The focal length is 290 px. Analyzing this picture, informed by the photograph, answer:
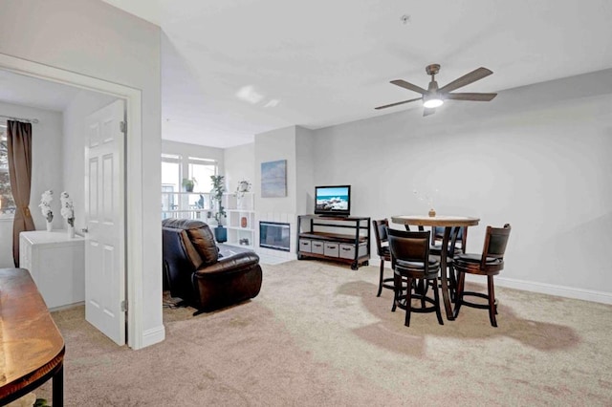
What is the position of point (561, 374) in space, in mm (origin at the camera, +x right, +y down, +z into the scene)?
(1767, 1179, 2016)

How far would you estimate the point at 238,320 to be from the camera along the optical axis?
2.88 metres

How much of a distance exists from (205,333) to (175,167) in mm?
5962

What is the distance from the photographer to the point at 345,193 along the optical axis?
5559 millimetres

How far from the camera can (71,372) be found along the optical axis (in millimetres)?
2014

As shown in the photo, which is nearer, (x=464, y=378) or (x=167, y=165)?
(x=464, y=378)

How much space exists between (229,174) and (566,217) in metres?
7.25

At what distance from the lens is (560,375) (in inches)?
78.6

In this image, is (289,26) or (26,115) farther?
(26,115)

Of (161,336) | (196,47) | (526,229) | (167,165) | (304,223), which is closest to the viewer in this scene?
(161,336)

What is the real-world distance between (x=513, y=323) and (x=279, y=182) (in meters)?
4.50

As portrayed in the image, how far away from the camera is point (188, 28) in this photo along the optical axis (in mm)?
2562

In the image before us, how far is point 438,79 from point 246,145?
5.31 metres

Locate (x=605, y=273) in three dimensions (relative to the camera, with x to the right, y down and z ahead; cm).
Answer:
(349, 82, 339)

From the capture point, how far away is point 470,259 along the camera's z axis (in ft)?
9.52

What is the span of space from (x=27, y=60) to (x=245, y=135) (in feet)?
16.4

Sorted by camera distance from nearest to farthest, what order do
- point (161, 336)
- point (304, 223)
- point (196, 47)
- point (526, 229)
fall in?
point (161, 336) < point (196, 47) < point (526, 229) < point (304, 223)

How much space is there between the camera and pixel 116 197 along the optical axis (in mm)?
2338

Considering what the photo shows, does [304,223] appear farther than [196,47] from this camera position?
Yes

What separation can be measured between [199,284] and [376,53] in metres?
2.98

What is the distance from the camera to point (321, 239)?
5391 millimetres

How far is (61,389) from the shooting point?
99 centimetres

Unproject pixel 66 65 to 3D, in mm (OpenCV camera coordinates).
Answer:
(-1622, -936, 1976)
